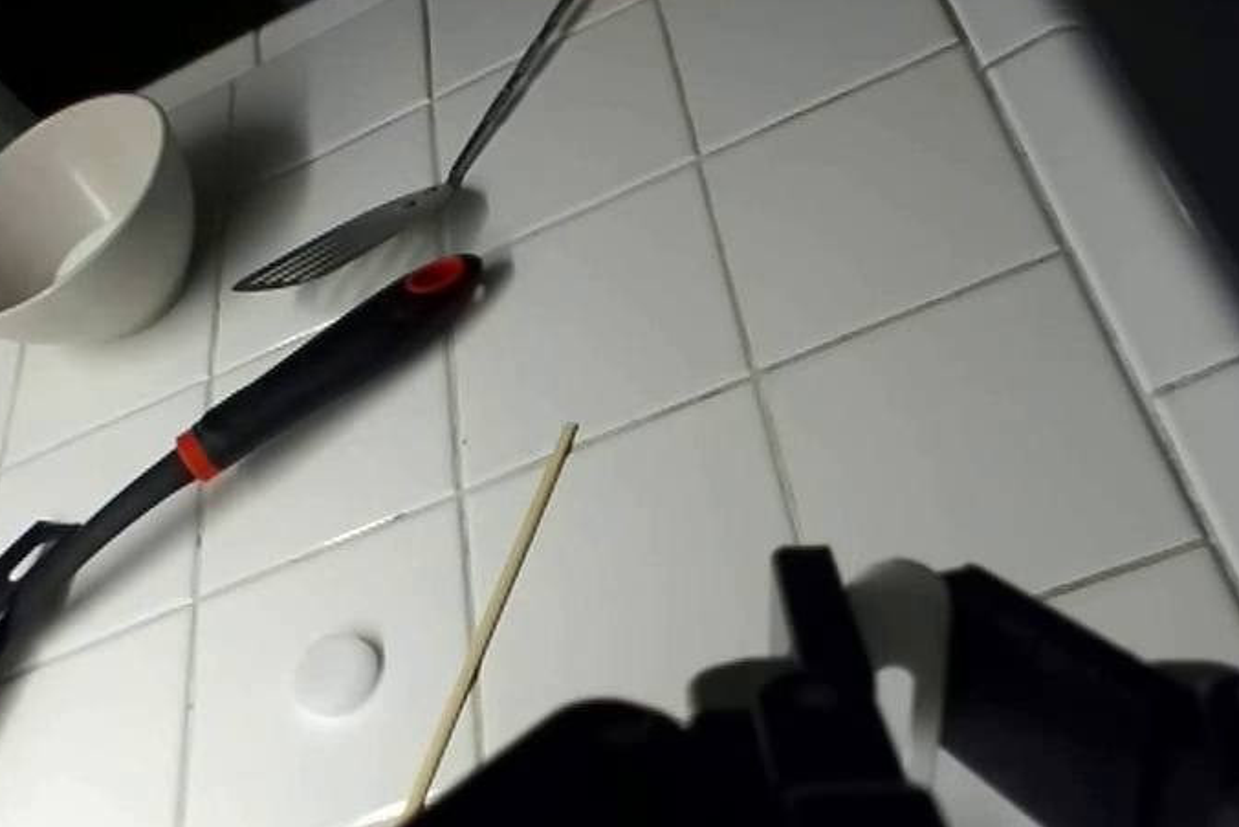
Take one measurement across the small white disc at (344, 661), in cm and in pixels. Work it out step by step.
Actual size ≈ 3.0 cm
Opposite edges: (317, 716), (359, 632)
Apparent size = sqrt((359 - 317)^2 + (716 - 632)^2) = 94 px
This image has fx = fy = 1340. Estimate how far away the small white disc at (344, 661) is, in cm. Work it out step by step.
Depth = focal length * actual size / apparent size = 1340 * 3.0 / 94 = 42.8 cm
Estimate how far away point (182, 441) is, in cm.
49.7
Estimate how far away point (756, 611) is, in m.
0.393
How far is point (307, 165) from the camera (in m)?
0.625
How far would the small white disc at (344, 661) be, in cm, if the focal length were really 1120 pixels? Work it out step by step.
Depth = focal length * actual size / apparent size = 1120 * 3.0 / 94 = 35.7 cm
